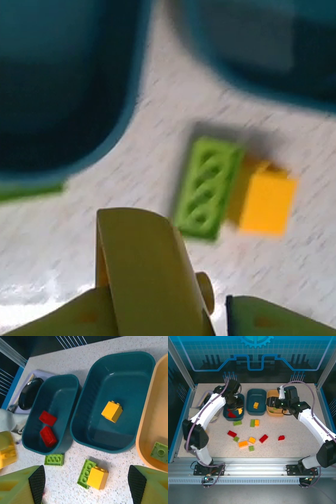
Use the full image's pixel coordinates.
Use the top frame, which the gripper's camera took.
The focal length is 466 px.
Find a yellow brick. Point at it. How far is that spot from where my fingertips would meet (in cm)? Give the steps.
Where the fingertips would meet: pixel (179, 319), depth ≈ 9.3 cm
Yellow brick: pixel (149, 292), depth ≈ 7.2 cm
Ahead = object depth - fingertip depth = 7.2 - 9.3 = -2.1 cm
Right of the fingertips ≈ -0.5 cm
Down from the fingertips ≈ -1.2 cm
Straight-line distance = √(ahead² + right² + down²) = √((-2.1)² + (-0.5)² + (-1.2)²) = 2.5 cm
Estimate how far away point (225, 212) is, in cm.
28.9
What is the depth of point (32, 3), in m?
0.24
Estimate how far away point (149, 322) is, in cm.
6.7
